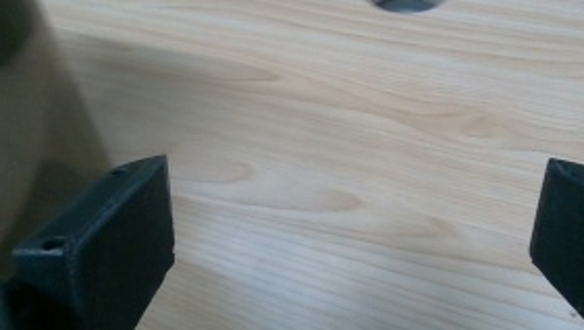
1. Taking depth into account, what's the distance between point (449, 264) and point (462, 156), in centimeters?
5.3 centimeters.
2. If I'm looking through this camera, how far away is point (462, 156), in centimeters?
19.1 centimeters.
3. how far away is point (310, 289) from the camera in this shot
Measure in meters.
0.161 meters.
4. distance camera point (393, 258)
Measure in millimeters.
165 millimeters.
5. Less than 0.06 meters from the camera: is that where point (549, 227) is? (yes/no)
No.
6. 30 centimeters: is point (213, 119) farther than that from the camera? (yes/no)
No.
